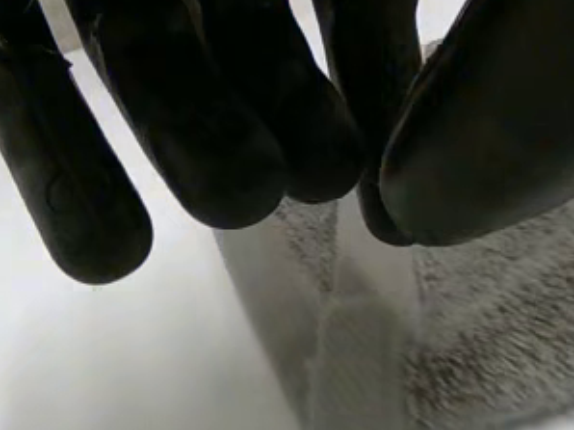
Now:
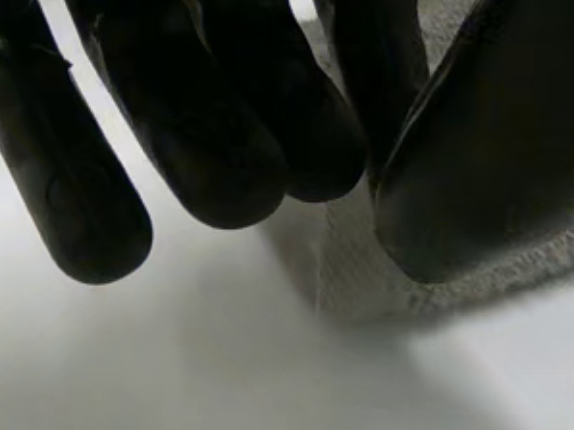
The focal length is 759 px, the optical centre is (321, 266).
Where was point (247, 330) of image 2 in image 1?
out of view
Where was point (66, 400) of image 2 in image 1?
out of view
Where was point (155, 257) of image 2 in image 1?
[162, 374]
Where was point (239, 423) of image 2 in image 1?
out of view
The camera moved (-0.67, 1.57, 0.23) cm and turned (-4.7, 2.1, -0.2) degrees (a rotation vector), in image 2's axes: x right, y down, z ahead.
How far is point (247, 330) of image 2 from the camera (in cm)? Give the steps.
Same point in image 1: out of view, so can't triangulate
Estimated depth ≈ 18.3 cm
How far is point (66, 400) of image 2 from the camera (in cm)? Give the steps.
Same point in image 1: out of view, so can't triangulate
Estimated depth ≈ 18.1 cm
